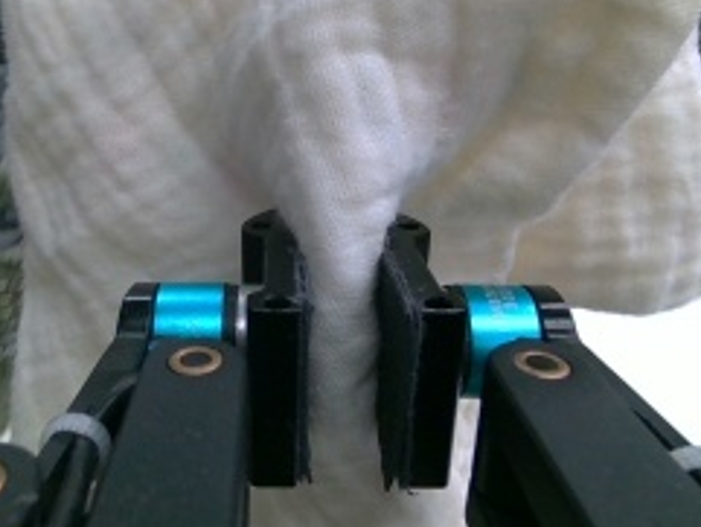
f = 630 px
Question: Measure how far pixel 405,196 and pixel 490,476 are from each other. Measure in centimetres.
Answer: The actual distance between pixel 405,196 and pixel 490,476 is close to 5.0 centimetres.

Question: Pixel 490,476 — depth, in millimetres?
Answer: From where the picture was taken, pixel 490,476 is about 75 millimetres away.

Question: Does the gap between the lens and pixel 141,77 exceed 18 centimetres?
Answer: no

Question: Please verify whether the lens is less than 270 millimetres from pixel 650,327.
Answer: no

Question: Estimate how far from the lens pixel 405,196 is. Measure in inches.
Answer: Pixel 405,196 sits 4.3 inches from the camera.

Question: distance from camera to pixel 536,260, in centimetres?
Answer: Looking through the camera, pixel 536,260 is about 13.1 centimetres away.

